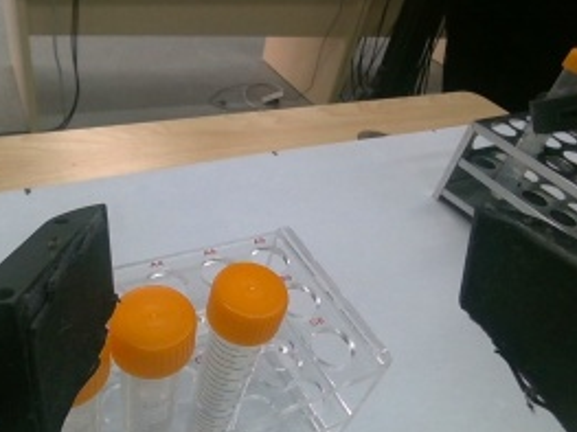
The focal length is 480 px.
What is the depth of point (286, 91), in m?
2.150
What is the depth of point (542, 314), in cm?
7.6
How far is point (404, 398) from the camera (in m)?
0.251
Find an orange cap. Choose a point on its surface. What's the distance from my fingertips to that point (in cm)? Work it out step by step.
Where the fingertips would meet: pixel (280, 234), depth ≈ 11.2 cm
Orange cap: pixel (246, 305), depth ≈ 12.2 cm
Ahead = object depth − fingertip depth = 12.2 − 11.2 = 1.0 cm
Right of the fingertips ≈ -0.8 cm
Down from the fingertips ≈ 1.8 cm
Total distance = √(ahead² + right² + down²) = √(1.0² + (-0.8)² + 1.8²) = 2.2 cm
